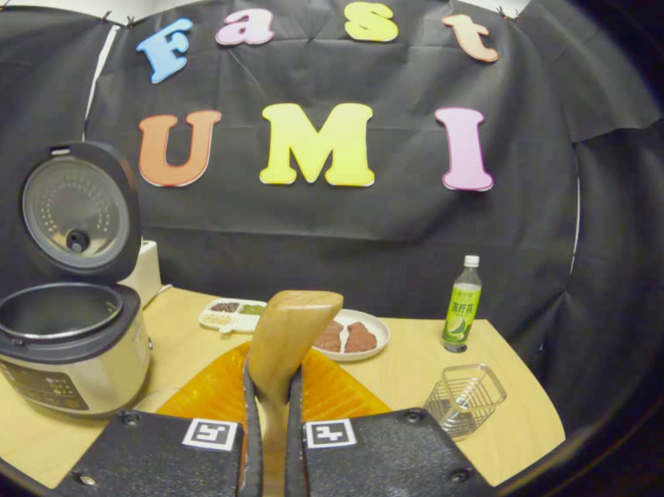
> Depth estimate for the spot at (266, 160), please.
80.1 centimeters
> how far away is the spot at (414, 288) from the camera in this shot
82.7 centimeters
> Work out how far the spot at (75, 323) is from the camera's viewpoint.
31.9 centimeters
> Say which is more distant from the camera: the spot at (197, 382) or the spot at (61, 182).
the spot at (61, 182)
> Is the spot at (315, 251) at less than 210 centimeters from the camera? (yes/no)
yes
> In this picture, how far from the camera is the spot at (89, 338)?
20.3 centimeters
